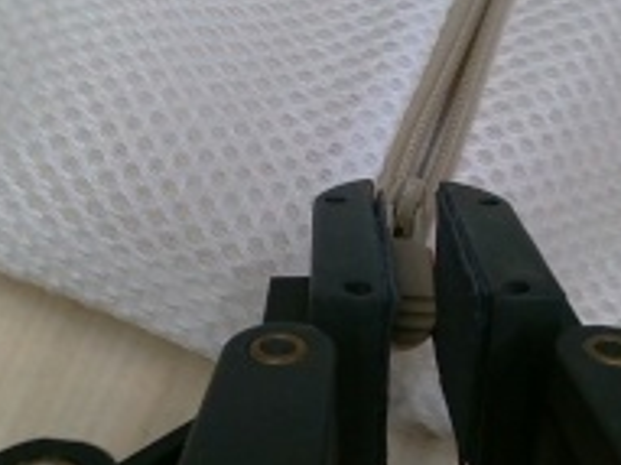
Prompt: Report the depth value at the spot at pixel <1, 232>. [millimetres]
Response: about 131 millimeters

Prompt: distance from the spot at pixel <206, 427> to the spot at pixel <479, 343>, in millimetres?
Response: about 33 millimeters

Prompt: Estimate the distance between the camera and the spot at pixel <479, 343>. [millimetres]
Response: about 80 millimeters

